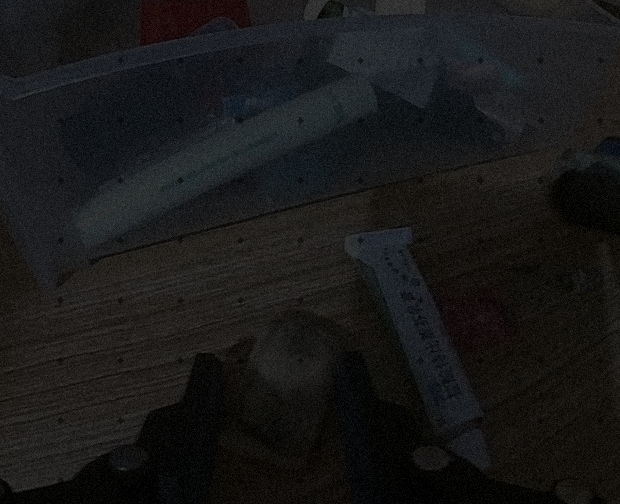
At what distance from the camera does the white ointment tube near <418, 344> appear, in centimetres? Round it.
13
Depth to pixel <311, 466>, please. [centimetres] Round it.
12
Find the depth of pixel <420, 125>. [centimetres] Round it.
17
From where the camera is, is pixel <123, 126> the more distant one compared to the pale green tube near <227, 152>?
No
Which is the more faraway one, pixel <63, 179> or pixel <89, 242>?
pixel <89, 242>
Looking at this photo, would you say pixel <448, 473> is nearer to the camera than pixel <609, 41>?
Yes
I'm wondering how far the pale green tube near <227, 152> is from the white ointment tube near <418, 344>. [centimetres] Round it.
8
